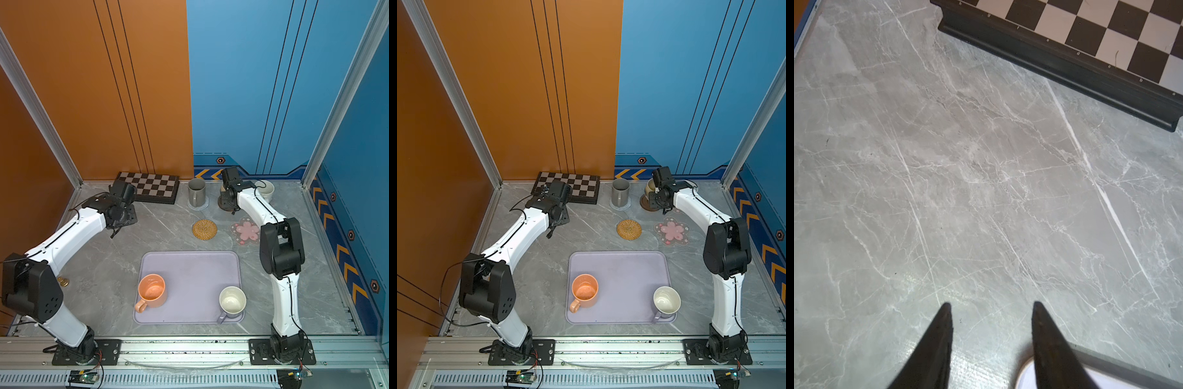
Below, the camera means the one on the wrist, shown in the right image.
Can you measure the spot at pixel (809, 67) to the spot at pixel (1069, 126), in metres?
Estimated: 0.339 metres.

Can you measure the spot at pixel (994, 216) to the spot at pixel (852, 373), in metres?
Estimated: 0.219 metres.

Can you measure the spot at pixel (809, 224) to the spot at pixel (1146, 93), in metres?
Estimated: 0.400 metres.

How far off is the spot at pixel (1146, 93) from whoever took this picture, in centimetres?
Around 22.3 centimetres.

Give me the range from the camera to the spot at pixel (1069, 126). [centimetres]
26.0 centimetres or so.

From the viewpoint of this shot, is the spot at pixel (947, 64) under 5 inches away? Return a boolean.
false

